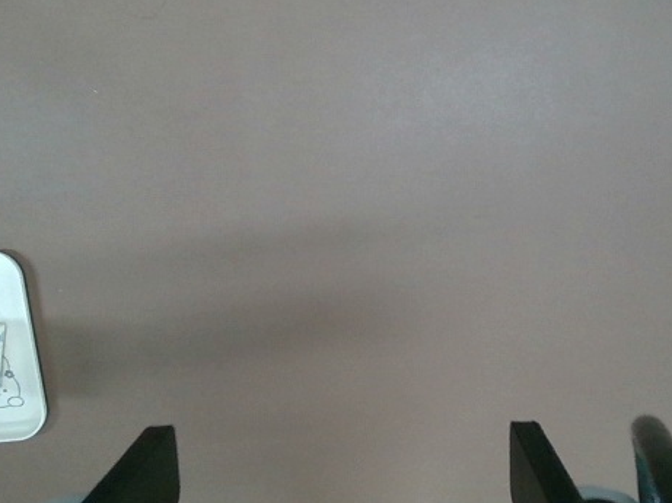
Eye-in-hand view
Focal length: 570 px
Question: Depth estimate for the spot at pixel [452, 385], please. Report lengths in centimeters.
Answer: 63.5 cm

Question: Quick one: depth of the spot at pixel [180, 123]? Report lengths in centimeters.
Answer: 61.1 cm

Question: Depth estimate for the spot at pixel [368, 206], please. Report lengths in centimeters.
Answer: 60.8 cm

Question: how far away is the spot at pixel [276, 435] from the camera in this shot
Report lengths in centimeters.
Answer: 66.4 cm

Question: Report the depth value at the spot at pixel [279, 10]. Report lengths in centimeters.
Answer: 58.0 cm

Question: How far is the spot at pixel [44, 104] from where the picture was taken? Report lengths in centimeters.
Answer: 62.0 cm

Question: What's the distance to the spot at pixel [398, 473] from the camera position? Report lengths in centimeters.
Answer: 66.0 cm

